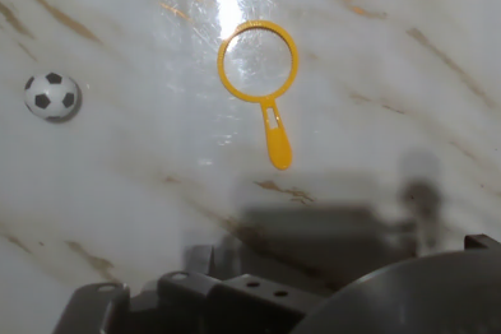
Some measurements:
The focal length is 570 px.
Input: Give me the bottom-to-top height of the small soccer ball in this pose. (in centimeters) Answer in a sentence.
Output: As it sits, the small soccer ball is 3.4 cm tall.
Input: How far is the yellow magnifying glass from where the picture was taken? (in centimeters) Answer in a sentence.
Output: The depth at the yellow magnifying glass is 42.8 cm.
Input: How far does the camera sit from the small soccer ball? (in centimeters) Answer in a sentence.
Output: The depth at the small soccer ball is 39.4 cm.
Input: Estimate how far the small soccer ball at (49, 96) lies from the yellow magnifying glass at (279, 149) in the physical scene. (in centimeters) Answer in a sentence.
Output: distance from the yellow magnifying glass at (279, 149) to the small soccer ball at (49, 96) is roughly 16.8 cm
